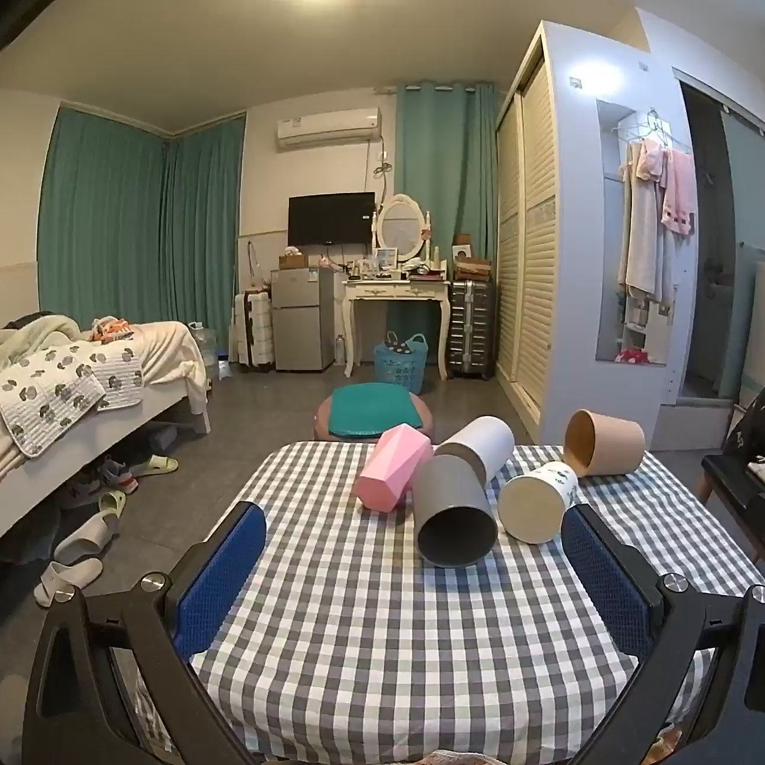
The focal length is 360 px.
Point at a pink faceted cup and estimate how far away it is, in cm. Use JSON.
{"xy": [393, 473], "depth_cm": 37.1}
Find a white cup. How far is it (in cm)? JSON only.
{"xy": [481, 445], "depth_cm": 39.1}
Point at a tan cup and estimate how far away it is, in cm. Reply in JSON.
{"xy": [604, 442], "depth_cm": 38.8}
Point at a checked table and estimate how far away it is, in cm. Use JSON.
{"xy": [366, 635], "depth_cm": 22.7}
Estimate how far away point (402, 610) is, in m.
0.250
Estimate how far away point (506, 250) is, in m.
2.352
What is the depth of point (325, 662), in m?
0.200
